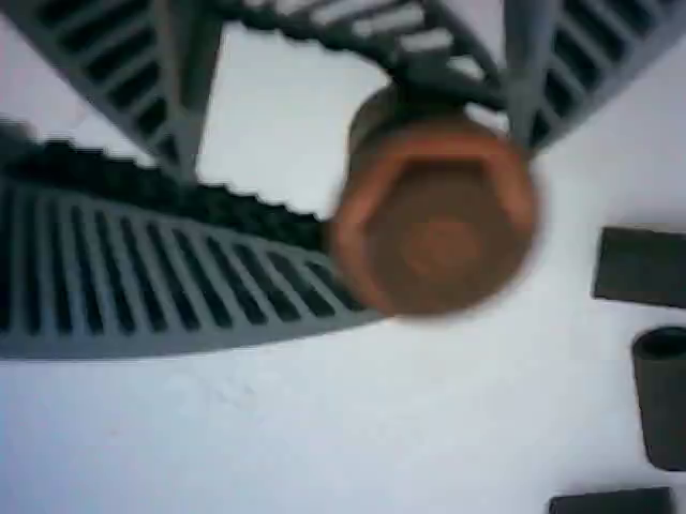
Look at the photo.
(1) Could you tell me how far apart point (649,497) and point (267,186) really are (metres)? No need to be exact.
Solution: 0.27
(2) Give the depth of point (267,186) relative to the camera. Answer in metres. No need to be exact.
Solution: 0.31
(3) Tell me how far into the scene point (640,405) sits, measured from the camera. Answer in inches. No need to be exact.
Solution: 10
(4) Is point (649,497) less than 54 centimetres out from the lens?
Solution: Yes
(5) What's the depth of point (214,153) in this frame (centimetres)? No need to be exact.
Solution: 31
